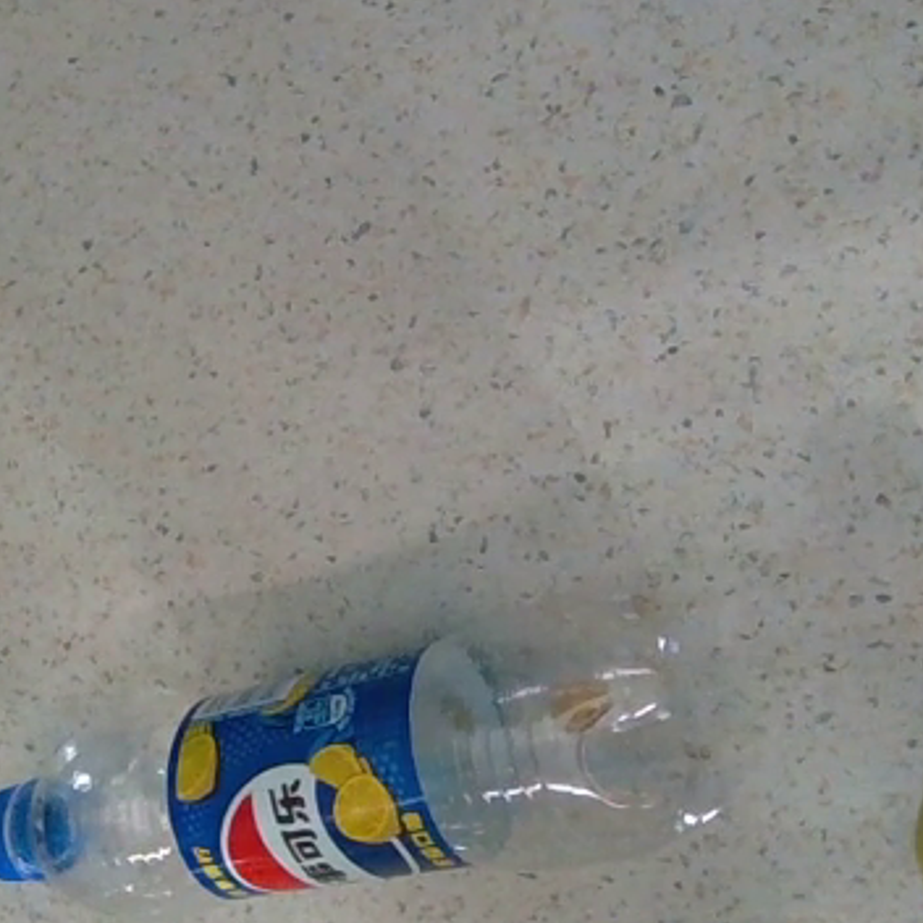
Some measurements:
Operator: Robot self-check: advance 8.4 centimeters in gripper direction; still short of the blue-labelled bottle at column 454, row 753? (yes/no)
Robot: Yes.
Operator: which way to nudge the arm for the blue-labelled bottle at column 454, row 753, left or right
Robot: Right.
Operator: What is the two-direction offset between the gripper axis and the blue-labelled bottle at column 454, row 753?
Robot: Right by 1.3 centimeters, down by 11.3 centimeters.
